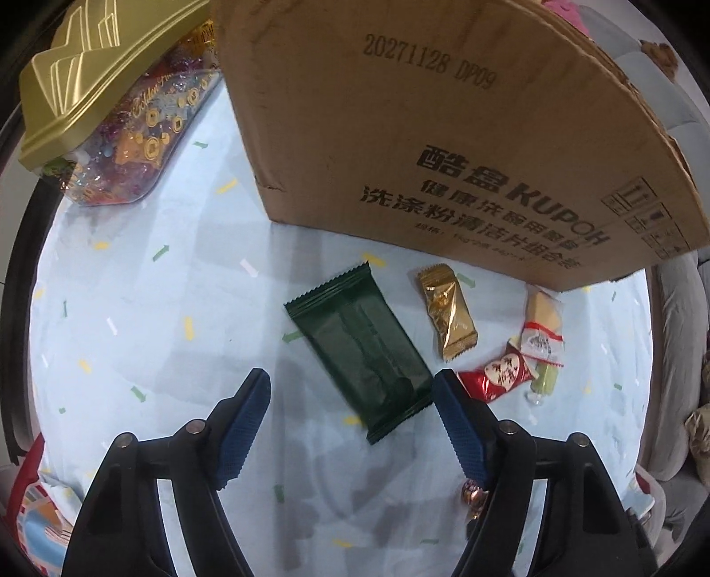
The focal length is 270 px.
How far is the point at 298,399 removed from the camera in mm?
147

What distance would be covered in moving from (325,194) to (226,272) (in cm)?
8.1

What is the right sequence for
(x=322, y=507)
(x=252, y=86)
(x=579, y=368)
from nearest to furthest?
1. (x=252, y=86)
2. (x=322, y=507)
3. (x=579, y=368)

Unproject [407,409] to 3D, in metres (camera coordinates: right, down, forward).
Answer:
(0.031, 0.060, 0.142)

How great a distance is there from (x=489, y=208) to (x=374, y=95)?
0.227 feet

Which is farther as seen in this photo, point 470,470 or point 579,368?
point 579,368

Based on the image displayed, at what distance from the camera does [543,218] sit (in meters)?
0.09

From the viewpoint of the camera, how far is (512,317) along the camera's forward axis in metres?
0.17

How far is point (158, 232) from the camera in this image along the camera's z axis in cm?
15.4

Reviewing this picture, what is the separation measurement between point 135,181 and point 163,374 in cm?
14.4

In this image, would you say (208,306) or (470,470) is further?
(208,306)

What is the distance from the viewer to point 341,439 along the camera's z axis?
0.474 feet

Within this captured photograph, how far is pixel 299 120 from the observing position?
0.239 ft

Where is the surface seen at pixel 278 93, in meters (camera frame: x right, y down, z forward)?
(-0.022, -0.061, 0.061)

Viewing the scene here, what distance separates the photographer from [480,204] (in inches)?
3.96

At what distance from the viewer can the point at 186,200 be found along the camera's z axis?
0.525 feet

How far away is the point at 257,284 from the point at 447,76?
5.60 inches

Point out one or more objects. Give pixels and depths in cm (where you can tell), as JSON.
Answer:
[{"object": "dark green snack packet", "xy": [362, 350], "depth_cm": 14.7}, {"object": "gold lid", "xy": [87, 92]}, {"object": "gold packet", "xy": [448, 318], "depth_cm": 15.6}, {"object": "brown cardboard box", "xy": [443, 132], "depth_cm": 6.8}, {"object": "red heart-print packet", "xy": [496, 377], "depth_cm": 14.3}]
